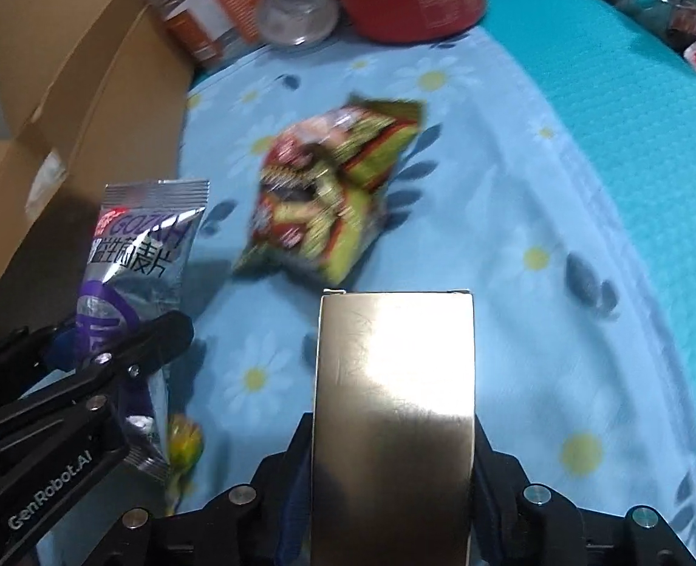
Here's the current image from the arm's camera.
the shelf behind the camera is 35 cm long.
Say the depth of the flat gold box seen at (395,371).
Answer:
0.090 m
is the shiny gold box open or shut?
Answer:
the gold box looks shut.
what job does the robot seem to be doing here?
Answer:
picking up and sorting packaged items
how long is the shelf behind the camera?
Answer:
35 cm
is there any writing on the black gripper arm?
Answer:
yes, there is
